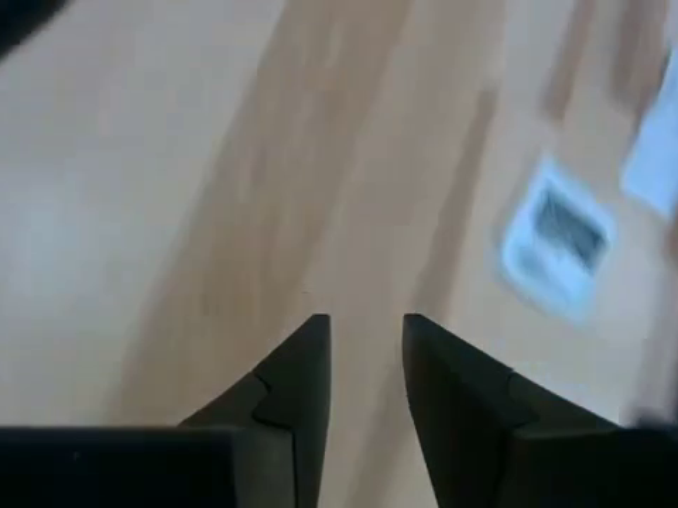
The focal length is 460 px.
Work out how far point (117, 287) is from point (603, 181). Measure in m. 0.230 metres.
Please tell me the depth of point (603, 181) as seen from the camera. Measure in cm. 23.2 centimetres.
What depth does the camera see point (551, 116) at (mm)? 227 millimetres.
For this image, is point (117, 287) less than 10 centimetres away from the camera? No.
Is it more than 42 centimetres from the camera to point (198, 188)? No.
